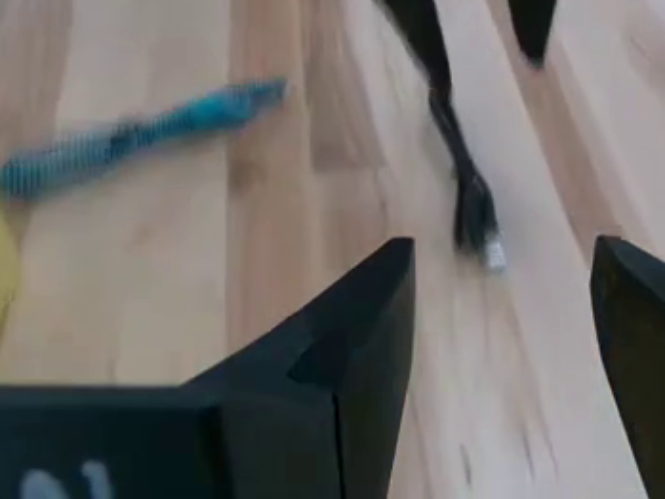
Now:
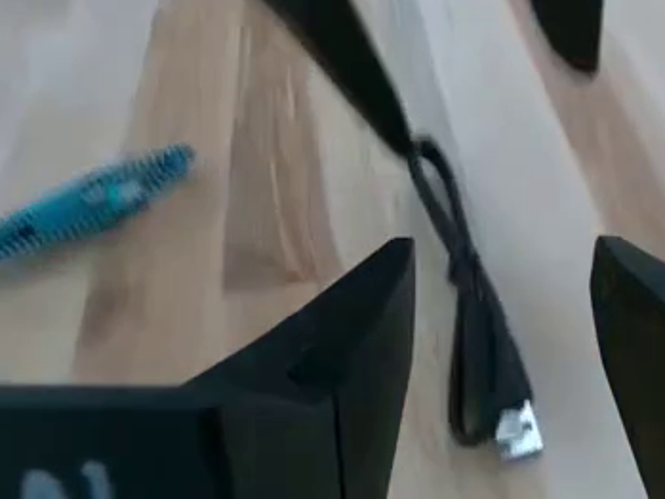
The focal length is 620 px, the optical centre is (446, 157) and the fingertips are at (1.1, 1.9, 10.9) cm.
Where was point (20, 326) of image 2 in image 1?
[189, 180]
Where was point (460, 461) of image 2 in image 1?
[462, 266]
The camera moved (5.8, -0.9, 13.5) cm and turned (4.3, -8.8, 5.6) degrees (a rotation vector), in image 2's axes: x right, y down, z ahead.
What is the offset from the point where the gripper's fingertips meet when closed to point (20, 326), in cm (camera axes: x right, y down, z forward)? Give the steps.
Match in image 1: (189, 180)
Lens distortion: small
Without the rotation = (189, 180) rotated by (-4.3, 8.8, -5.6) degrees = (299, 244)
Parallax in x = 299 − 20 = 279 px
Pixels from centre = 299 − 446 = -147 px
Depth = (focal length × move right − pixels from centre × move ahead) ÷ parallax = (620 × 5.8 − (-147) × 13.5) ÷ 279 = (3596 − (-1984.5)) ÷ 279 = 5580.5 ÷ 279 = 20.0 cm
Right of the camera ≈ -14.0 cm
Down from the camera ≈ 5.5 cm
From the fingertips = (right, down, depth) − fingertips = (-14.0, 5.5, 20.0) − (1.1, 1.9, 10.9) = (-15.1, 3.6, 9.1) cm
Between the fingers? no
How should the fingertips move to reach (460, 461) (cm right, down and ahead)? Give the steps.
Match in image 1: (462, 266)
Lens distortion: small
Without the rotation = (462, 266) rotated by (-4.3, 8.8, -5.6) degrees = (573, 310)
Parallax in y = 310 − 461 = -151 px
Pixels from centre = 310 − 157 = 153 px
Depth = (focal length × move down − pixels from centre × move ahead) ÷ parallax = (620 × (-0.9) − 153 × 13.5) ÷ (-151) = (-558 − 2065.5) ÷ (-151) = -2623.5 ÷ (-151) = 17.4 cm
Right of the camera = (x − centre x) × depth ÷ focal length = (460 − 446) × 17.4 ÷ 620 = 0.4 cm
Down from the camera = (y − centre y) × depth ÷ focal length = (461 − 157) × 17.4 ÷ 620 = 8.5 cm
From the fingertips = (right, down, depth) − fingertips = (0.4, 8.5, 17.4) − (1.1, 1.9, 10.9) = (-0.7, 6.6, 6.5) cm
Between the fingers? no
